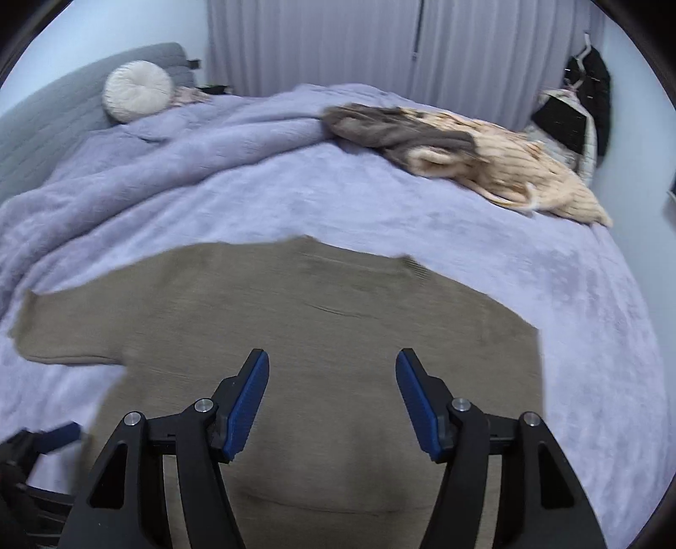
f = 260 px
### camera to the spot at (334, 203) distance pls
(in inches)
14.4 inches.

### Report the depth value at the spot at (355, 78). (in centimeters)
121.4 centimeters or so.

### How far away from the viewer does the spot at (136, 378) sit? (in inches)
Around 7.1 inches.

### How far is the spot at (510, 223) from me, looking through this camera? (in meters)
That's 0.355 meters.

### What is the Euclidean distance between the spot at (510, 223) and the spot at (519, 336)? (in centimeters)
22.7 centimeters

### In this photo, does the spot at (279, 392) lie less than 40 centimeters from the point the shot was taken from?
Yep.

